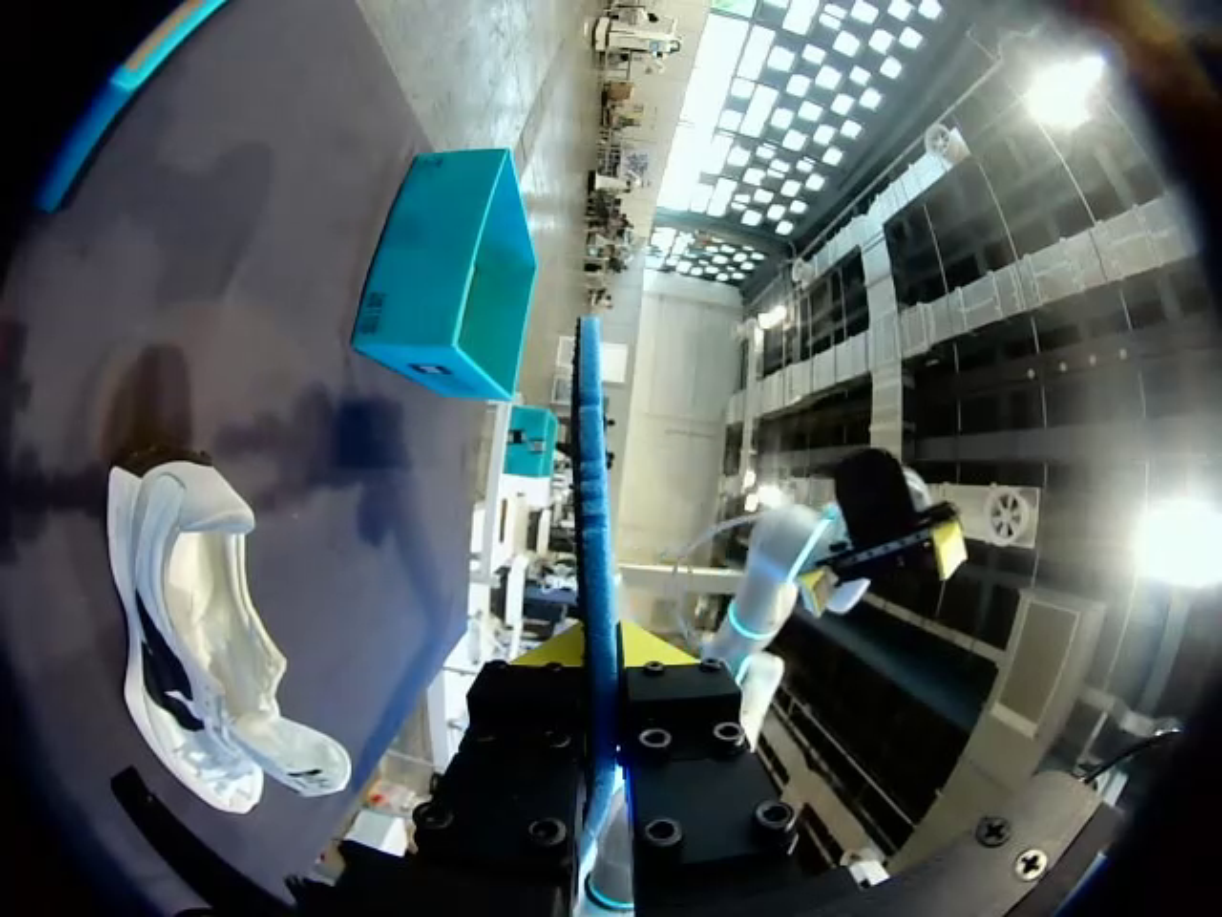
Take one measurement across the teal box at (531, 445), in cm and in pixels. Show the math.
Actual span ≈ 28.1 cm
Edge pixels: (527, 476), (536, 408)
Span in the image = sqrt((536 - 527)^2 + (476 - 408)^2) = 69 px
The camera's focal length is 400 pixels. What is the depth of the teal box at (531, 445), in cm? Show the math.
Distance from the camera = focal length * actual span / span in the image = 400 * 28.1 / 69 = 162.9 cm
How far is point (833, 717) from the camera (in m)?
3.886
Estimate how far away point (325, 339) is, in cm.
33.8
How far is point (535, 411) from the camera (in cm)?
160.9
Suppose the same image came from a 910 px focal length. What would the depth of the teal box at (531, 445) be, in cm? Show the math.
Distance from the camera = focal length * actual span / span in the image = 910 * 28.1 / 69 = 370.6 cm
